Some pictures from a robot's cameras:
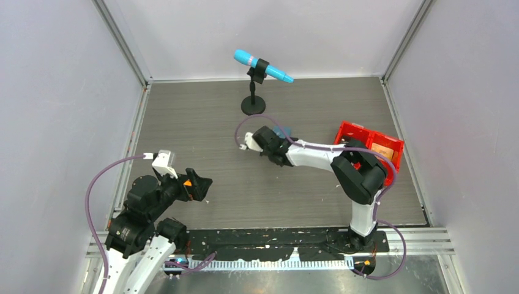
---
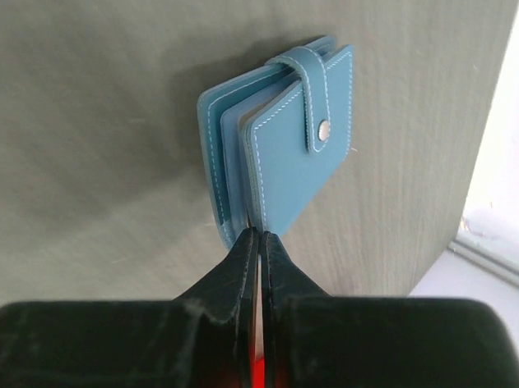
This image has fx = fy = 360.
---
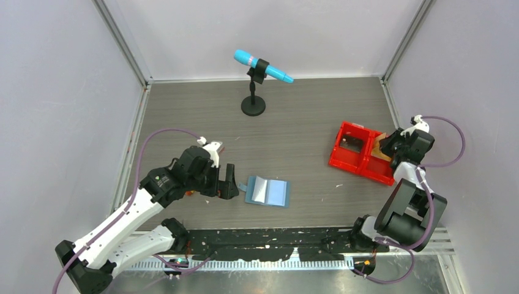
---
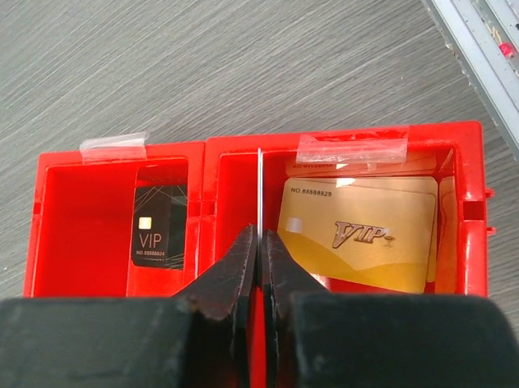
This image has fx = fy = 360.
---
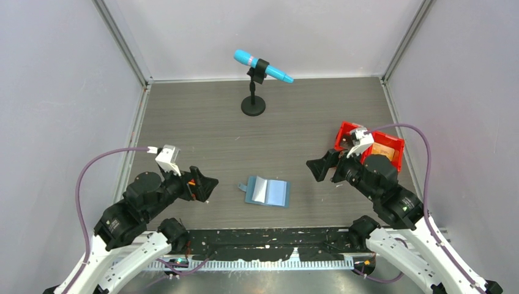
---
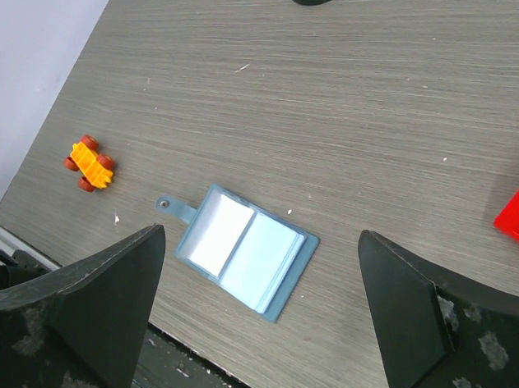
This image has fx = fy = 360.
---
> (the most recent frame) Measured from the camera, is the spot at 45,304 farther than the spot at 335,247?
No.
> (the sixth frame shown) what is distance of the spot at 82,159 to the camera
~57.6 cm.
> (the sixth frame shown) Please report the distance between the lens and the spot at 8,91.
~70.0 cm.
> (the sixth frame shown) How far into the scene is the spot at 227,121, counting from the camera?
~50.1 cm.
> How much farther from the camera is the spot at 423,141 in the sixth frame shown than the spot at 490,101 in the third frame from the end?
16.9 cm.
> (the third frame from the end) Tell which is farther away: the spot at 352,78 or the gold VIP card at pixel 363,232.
The spot at 352,78.
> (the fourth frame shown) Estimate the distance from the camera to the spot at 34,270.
~21.4 cm.
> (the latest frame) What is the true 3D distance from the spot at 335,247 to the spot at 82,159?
~43.2 cm.
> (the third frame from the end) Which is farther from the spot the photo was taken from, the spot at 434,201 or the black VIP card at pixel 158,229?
The black VIP card at pixel 158,229.
